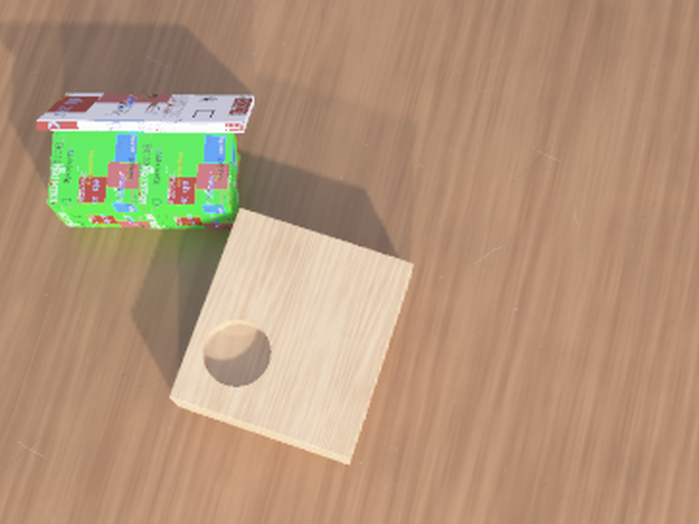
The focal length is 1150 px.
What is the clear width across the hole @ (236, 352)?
approx. 40 mm
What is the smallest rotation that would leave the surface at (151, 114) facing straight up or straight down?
approx. 53 degrees
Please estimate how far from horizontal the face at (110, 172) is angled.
approx. 0 degrees
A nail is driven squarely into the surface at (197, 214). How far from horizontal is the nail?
approx. 0 degrees
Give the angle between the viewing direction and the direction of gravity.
approx. 15 degrees
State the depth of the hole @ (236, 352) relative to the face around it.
approx. 14 mm
